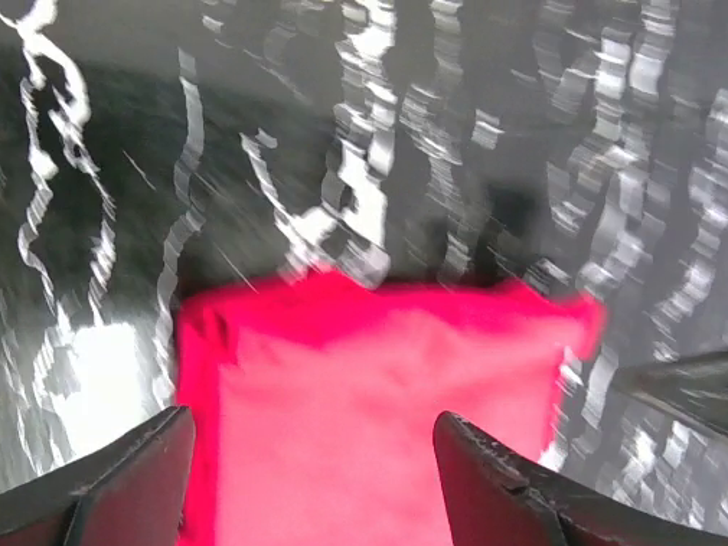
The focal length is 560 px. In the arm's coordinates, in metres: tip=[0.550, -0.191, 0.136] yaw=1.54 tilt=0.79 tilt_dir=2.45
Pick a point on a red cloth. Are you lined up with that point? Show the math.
Red cloth: at (316, 382)
Where the gripper would land if lowered straight down: (199, 348)
Offset right in the picture ≈ 0.050 m
Offset up in the picture ≈ -0.020 m
Picture right, in the arm's axes = (cos(yaw), sin(yaw)) = (cos(1.54), sin(1.54)) = (0.031, 1.000)
Picture up, in the arm's axes = (-sin(yaw), cos(yaw)) = (-1.000, 0.031)
Move = offset right * picture right + offset up * picture up = 0.050 * (0.031, 1.000) + (-0.020) * (-1.000, 0.031) = (0.022, 0.049) m
New position = tip + move = (0.550, -0.191) + (0.022, 0.049) = (0.572, -0.142) m
Length of the move = sqrt(0.022^2 + 0.049^2) = 0.054 m
Lined up (within 0.02 m)? 0.054 >= 0.02, so no
